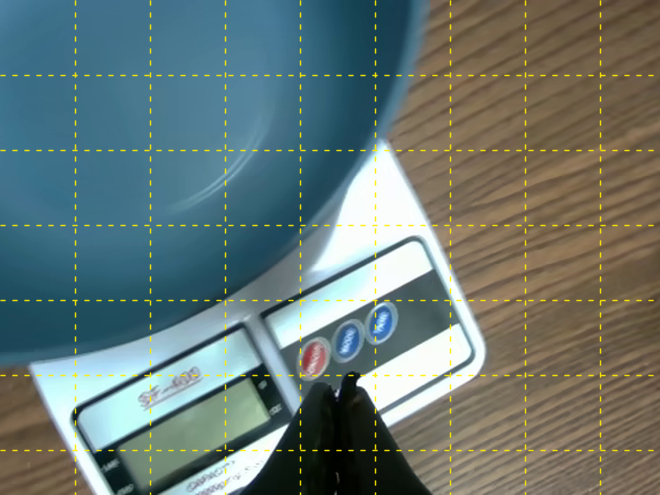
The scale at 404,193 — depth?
~172 millimetres

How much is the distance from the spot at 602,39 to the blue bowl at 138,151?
~216 millimetres

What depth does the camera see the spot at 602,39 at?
~210 millimetres

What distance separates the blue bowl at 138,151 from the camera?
~151 millimetres

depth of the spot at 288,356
~166 millimetres

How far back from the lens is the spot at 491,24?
~207 millimetres

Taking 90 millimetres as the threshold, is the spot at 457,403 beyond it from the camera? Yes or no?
yes

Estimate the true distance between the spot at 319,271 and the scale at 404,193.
~45 millimetres

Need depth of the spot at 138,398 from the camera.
~159 millimetres

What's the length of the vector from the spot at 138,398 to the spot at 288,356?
~54 millimetres

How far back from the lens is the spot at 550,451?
~188 millimetres

